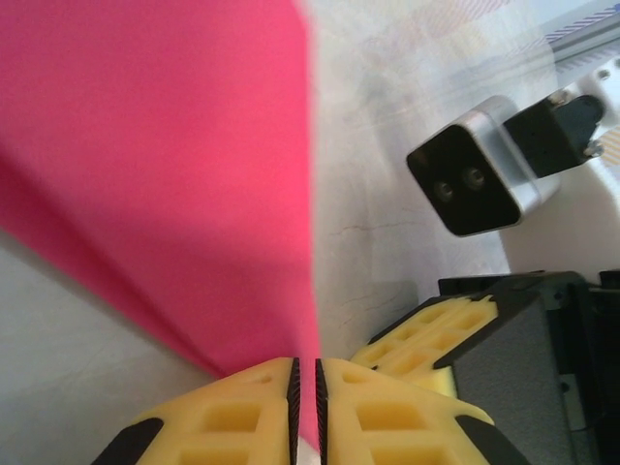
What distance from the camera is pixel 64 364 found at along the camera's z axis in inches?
2.89

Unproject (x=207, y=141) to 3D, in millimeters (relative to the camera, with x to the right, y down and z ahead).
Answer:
(-25, -24, 97)

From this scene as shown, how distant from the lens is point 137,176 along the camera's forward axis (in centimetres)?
8.4

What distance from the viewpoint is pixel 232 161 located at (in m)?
0.102

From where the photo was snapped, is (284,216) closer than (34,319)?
No

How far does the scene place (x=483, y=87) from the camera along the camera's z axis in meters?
0.298

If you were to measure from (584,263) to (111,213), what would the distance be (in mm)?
145

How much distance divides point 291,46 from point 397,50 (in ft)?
0.288

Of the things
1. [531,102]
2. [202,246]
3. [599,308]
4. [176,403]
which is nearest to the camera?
[176,403]

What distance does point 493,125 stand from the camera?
0.124 metres

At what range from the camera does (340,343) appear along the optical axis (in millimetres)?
133

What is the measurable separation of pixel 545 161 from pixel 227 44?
10.4cm

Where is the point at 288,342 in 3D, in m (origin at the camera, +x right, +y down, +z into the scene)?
(-0.005, 0.031, 0.109)

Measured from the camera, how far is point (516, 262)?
15.3cm

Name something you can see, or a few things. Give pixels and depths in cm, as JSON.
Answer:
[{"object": "folded pink paper", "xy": [146, 145], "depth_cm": 8.6}]

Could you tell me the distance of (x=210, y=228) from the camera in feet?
0.311

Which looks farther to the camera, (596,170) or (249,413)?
(596,170)

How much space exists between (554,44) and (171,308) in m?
0.749
